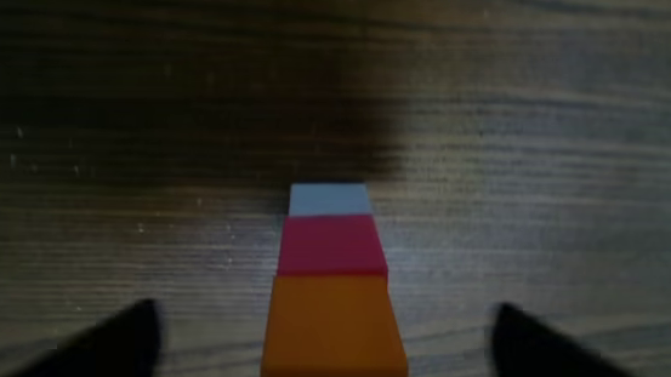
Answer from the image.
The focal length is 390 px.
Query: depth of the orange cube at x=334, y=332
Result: 7.5 centimeters
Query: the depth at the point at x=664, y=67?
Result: 13.0 centimeters
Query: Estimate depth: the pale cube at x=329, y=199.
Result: 12.7 centimeters
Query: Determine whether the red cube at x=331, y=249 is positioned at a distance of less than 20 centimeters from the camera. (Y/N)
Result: Y
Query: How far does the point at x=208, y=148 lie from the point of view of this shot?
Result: 13.0 centimeters
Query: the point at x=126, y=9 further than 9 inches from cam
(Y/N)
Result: N
